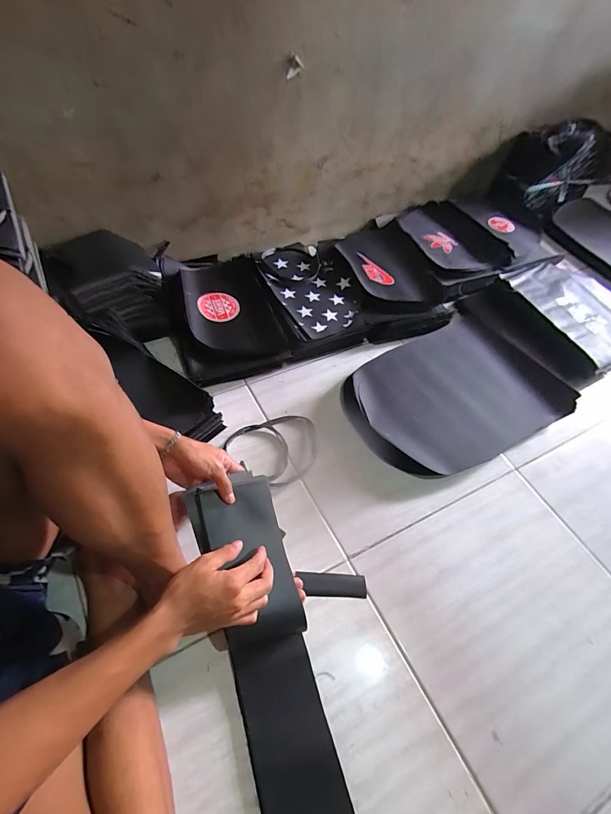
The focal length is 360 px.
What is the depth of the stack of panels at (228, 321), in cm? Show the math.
Endpoints: (213, 262), (242, 378)
Actual size ≈ 27.2 cm
Size in pixels = √((242 − 213)² + (378 − 262)²) = 120 px
Depth = focal length × actual size / size in pixels = 360 × 27.2 / 120 = 81.6 cm
